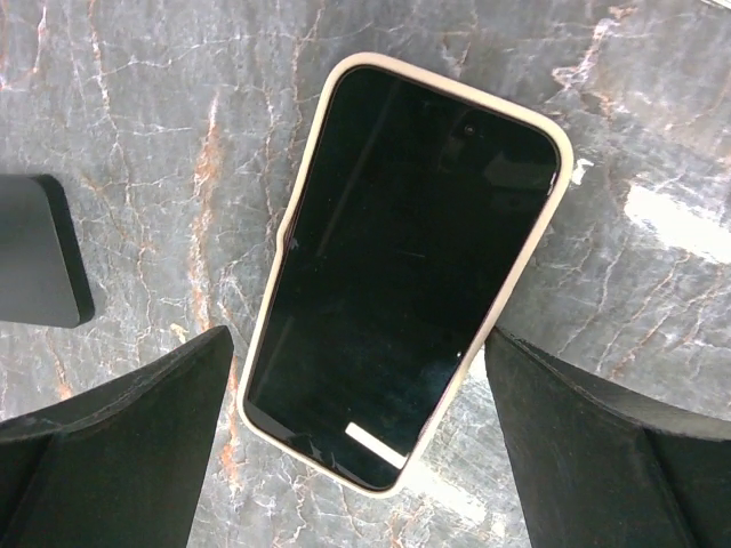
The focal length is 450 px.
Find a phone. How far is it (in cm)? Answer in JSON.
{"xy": [432, 182], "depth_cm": 13.3}
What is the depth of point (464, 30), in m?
0.126
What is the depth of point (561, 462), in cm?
9.4
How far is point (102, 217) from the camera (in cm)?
19.0
